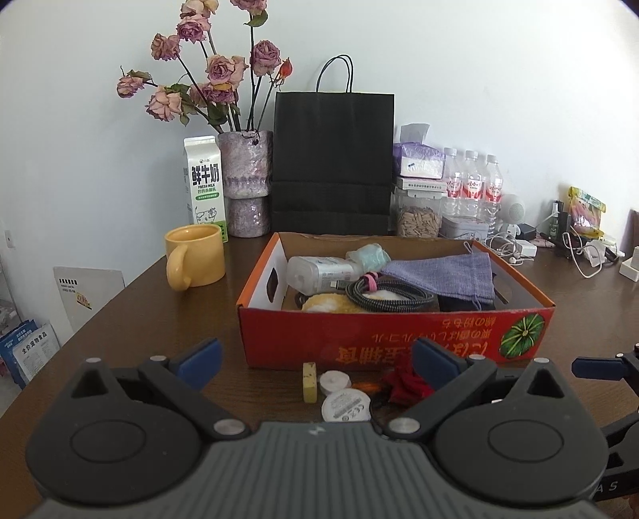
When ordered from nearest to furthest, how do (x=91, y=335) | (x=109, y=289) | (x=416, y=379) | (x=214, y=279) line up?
1. (x=416, y=379)
2. (x=91, y=335)
3. (x=214, y=279)
4. (x=109, y=289)

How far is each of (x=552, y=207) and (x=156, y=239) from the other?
3.894 ft

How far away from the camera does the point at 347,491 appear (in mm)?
41

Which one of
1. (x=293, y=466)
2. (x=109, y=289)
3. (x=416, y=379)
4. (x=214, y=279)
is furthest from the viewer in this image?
(x=109, y=289)

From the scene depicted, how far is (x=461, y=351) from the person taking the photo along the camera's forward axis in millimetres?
261

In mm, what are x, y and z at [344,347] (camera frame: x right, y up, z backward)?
(24, -72, -258)

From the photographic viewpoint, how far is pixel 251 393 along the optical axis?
0.247 m

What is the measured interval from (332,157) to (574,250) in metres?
0.718

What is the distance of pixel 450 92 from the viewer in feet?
1.981

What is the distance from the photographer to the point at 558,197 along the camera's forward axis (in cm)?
67.7

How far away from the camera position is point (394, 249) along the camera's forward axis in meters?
0.457

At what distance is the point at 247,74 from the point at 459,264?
62.2 cm

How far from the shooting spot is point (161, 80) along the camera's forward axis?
0.617m

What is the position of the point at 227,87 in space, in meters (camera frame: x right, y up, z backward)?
(-0.166, 0.327, -0.457)

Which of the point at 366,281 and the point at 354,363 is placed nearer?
the point at 354,363

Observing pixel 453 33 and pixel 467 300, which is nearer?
pixel 467 300

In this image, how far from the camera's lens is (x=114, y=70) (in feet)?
1.947

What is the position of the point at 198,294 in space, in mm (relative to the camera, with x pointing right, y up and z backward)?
(-176, -42, -415)

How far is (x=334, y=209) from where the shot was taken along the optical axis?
62.8 centimetres

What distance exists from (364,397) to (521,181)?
30.65 inches

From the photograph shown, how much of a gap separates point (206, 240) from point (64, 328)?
3.798 ft

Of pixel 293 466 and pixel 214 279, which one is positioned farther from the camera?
pixel 214 279

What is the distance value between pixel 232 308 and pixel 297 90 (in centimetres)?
54.3
